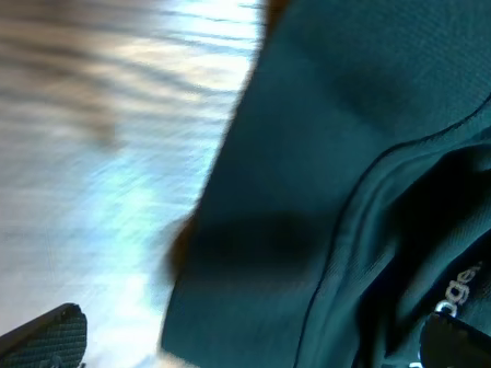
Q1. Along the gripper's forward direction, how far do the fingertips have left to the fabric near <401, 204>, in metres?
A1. approx. 0.051 metres

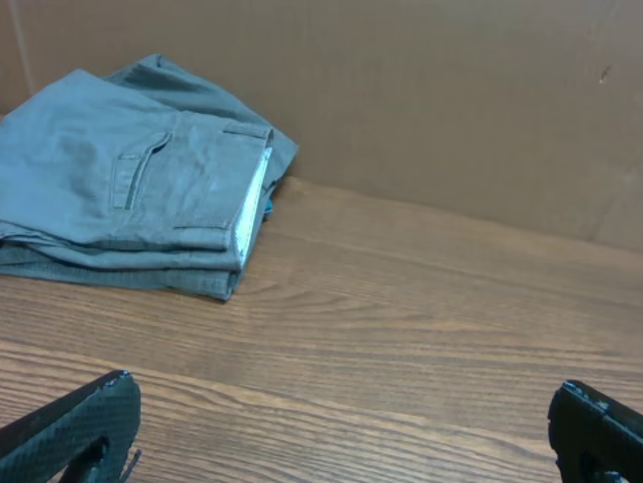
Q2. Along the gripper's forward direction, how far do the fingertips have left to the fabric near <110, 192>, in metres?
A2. approx. 0.287 metres

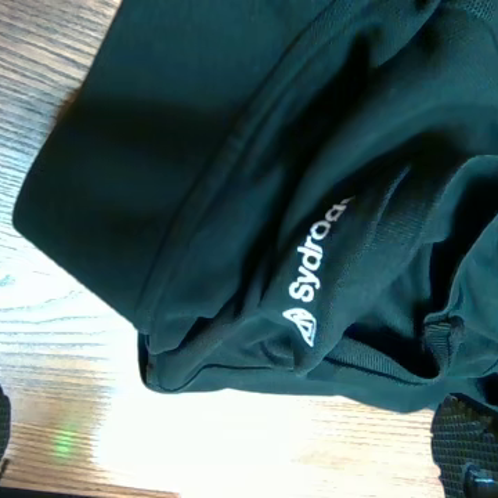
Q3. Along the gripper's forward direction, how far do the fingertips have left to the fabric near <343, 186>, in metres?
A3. approx. 0.073 metres

